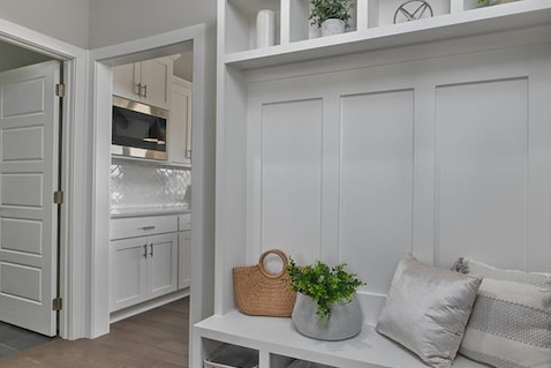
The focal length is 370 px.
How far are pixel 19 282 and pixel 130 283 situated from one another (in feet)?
2.70

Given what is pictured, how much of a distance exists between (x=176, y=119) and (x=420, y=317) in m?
3.47

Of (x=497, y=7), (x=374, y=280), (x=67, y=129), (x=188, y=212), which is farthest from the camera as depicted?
(x=188, y=212)

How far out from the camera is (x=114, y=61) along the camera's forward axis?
2749mm

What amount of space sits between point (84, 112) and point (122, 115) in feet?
1.66

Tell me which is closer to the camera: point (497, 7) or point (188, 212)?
point (497, 7)

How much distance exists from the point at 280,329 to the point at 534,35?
1.61m

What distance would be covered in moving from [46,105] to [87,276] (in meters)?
1.32

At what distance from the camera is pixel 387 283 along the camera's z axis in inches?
66.3

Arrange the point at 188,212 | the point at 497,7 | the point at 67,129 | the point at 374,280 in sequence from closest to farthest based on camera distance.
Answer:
1. the point at 497,7
2. the point at 374,280
3. the point at 67,129
4. the point at 188,212

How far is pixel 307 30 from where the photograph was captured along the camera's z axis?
1.88m

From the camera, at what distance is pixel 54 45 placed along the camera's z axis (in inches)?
103

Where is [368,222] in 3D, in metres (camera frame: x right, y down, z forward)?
(0.44, 0.18, 1.73)

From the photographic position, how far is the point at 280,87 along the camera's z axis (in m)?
1.95

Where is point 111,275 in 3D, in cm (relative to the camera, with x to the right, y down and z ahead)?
(-133, 74, 297)

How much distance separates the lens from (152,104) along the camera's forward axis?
3.63 m

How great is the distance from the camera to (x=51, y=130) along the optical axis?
278cm

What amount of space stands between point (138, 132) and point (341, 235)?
7.92 feet

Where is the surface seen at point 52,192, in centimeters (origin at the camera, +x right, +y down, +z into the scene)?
(-166, 6, 276)

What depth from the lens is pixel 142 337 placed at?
276 cm

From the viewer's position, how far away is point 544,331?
1172 mm

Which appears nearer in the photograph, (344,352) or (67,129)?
(344,352)

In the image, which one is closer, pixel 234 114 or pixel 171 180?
pixel 234 114
